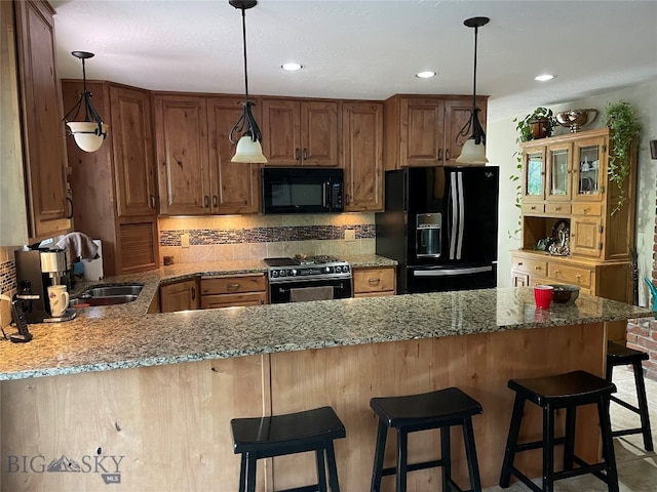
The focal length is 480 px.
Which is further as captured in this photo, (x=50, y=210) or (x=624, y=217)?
(x=624, y=217)

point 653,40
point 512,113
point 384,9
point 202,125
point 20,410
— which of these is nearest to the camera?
point 20,410

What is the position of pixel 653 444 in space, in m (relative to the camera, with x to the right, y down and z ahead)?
(1.92, 1.17, 2.84)

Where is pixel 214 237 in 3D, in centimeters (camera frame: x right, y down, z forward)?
(-107, -8, 449)

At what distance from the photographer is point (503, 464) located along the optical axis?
7.70 ft

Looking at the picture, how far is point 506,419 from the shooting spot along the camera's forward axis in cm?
240

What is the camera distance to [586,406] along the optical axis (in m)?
2.54

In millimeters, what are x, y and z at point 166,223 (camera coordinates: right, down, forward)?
(-1461, -199, 4348)

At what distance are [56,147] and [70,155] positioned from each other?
160cm

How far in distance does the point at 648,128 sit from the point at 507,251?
87.6 inches

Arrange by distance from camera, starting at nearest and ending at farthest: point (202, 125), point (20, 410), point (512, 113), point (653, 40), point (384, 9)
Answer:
point (20, 410) < point (384, 9) < point (653, 40) < point (202, 125) < point (512, 113)

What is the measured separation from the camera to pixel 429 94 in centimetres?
420

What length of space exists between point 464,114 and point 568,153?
1.06 metres

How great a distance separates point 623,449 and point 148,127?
4.01 meters

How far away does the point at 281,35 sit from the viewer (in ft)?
8.56

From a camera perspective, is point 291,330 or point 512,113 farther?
point 512,113

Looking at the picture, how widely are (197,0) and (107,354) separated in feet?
5.13

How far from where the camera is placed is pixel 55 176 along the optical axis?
7.02 ft

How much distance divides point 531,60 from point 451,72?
54cm

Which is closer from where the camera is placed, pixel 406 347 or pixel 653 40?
pixel 406 347

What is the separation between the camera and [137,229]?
3906 mm

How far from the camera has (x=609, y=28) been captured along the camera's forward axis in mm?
2604

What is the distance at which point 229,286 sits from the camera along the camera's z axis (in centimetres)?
400
